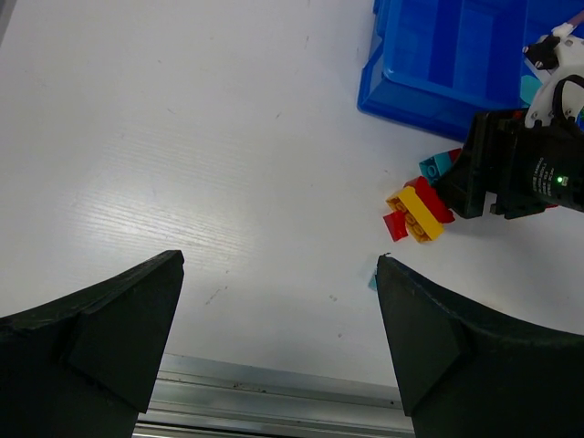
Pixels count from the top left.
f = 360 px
lens-to-surface at [232, 325] distance:
36.2cm
distance from the surface at [474, 384] to the surface at [34, 113]:
42.9cm
depth of the surface at [30, 192]:
34.2cm
camera range to the surface at [486, 243]:
43.0cm
proximity winner the surface at [287, 65] vs the surface at [76, 400]:
The surface at [76, 400]
the surface at [30, 192] → the surface at [232, 325] length:
23.4cm
depth to the surface at [34, 113]:
35.2cm
